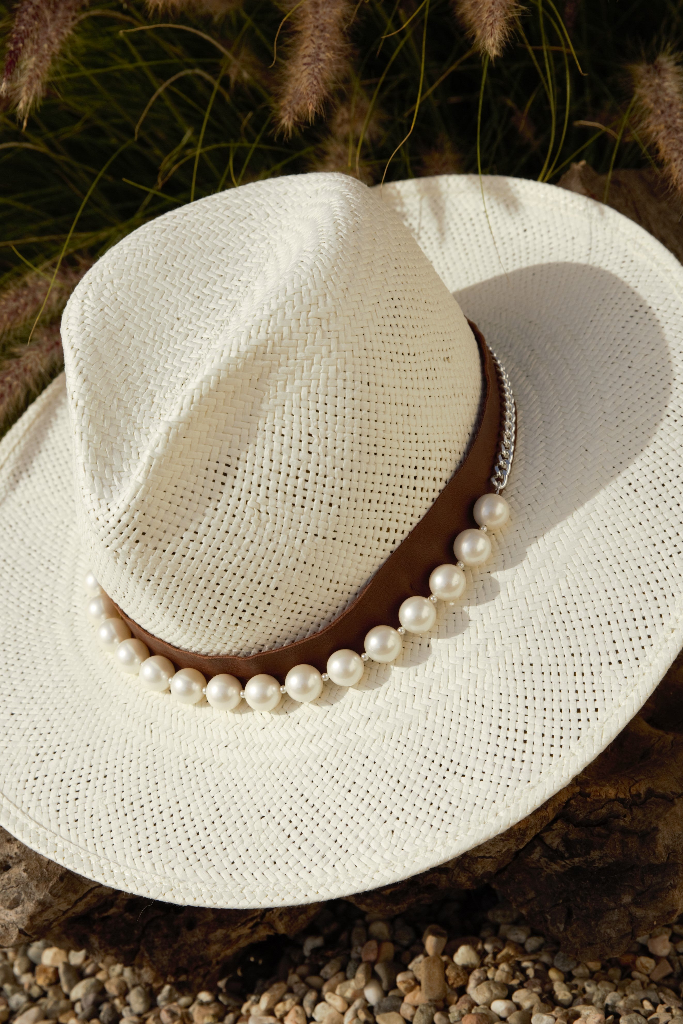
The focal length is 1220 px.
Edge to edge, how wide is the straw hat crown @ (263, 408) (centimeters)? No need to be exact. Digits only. 17
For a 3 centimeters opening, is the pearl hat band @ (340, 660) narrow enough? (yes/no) yes
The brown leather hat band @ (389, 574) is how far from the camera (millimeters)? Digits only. 498
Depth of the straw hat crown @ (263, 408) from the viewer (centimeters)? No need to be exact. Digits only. 47
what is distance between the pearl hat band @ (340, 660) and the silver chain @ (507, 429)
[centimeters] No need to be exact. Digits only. 13
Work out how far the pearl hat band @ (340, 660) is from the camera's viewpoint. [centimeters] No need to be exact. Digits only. 50
